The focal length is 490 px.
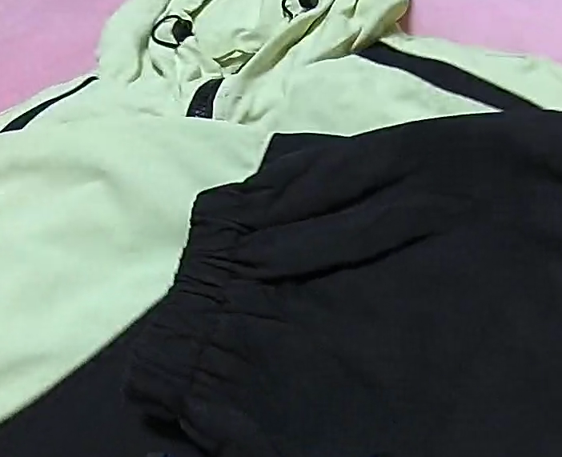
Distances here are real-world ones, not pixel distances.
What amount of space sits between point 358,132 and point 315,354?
12.5cm

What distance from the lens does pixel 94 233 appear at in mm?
231

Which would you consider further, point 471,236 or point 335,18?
point 335,18

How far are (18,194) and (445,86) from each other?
0.250m

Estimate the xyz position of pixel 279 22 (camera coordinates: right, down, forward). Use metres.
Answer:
(0.000, -0.144, 0.319)

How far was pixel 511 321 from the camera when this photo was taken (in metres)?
0.161

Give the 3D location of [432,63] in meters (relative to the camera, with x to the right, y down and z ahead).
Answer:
(0.089, -0.102, 0.274)

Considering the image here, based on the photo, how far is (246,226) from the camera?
0.685 feet

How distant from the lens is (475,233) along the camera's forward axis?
189mm

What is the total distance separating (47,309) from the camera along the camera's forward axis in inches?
8.07

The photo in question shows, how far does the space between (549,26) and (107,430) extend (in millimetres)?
392

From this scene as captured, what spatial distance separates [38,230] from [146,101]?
10.4 centimetres

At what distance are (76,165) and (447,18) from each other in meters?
0.280

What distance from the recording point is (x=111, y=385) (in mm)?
175

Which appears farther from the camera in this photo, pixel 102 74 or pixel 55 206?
pixel 102 74

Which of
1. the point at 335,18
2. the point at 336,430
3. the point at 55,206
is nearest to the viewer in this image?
the point at 336,430

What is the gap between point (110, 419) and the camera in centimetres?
16.5

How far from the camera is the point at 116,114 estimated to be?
0.949 feet

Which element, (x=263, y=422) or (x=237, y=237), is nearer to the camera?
(x=263, y=422)

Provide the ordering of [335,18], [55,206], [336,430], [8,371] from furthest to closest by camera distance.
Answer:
[335,18] → [55,206] → [8,371] → [336,430]

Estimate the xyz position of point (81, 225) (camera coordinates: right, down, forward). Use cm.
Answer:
(-10.0, -0.5, 23.5)

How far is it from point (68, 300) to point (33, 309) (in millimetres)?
19

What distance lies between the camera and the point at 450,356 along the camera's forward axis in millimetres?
157
